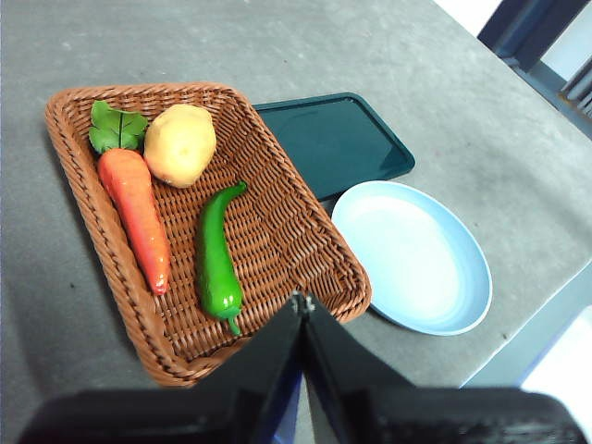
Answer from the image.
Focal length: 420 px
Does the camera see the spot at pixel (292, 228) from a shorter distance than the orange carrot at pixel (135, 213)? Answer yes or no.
No
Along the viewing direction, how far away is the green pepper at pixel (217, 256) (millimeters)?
Around 352 mm.
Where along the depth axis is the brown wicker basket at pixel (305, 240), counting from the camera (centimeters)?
Looks like 40.2 cm.
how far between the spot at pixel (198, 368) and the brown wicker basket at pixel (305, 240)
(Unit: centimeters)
Estimated: 16.2 cm.
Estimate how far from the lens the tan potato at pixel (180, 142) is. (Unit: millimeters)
It's about 377 mm away.
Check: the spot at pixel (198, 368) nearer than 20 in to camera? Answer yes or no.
Yes
